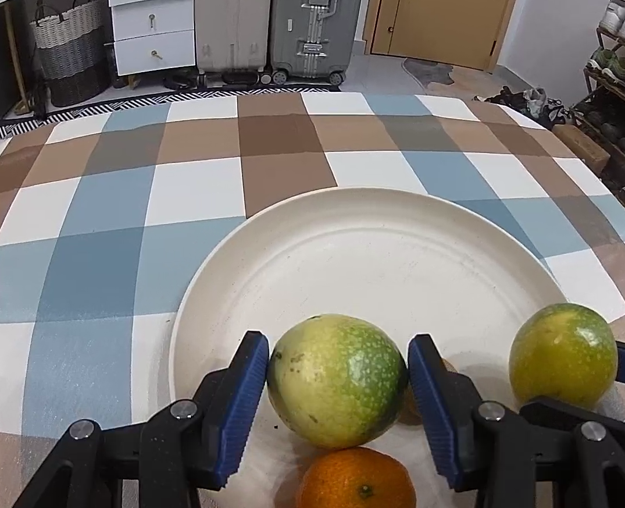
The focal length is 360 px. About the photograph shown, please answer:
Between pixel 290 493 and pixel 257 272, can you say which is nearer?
pixel 290 493

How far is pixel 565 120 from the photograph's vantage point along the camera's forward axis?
1510 millimetres

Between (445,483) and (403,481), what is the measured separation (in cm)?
4.8

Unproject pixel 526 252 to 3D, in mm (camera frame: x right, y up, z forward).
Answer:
(138, 0, 203)

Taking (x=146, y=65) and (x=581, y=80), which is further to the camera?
(x=581, y=80)

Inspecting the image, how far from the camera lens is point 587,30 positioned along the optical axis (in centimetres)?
149.4

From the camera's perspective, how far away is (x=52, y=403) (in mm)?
146

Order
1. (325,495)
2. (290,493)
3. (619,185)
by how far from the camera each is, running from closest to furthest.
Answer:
(325,495) → (290,493) → (619,185)

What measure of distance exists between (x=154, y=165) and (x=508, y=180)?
1.097 feet

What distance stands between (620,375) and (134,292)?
25.7 cm

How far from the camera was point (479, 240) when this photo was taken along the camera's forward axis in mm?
222

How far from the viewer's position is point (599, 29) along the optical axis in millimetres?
1124

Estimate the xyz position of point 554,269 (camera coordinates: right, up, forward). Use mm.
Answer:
(192, -13, 238)

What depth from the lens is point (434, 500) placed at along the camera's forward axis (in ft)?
0.433

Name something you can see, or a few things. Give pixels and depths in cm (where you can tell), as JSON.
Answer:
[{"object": "yellow-green round fruit", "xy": [336, 389], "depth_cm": 11.4}, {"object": "orange mandarin", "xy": [355, 500], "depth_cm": 10.3}, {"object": "small brownish fruit", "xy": [412, 408]}, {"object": "white plate", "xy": [376, 245], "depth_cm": 22.5}]

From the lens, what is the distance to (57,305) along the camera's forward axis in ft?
0.612

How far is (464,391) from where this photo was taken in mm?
84

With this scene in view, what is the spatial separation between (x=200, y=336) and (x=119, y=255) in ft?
0.326
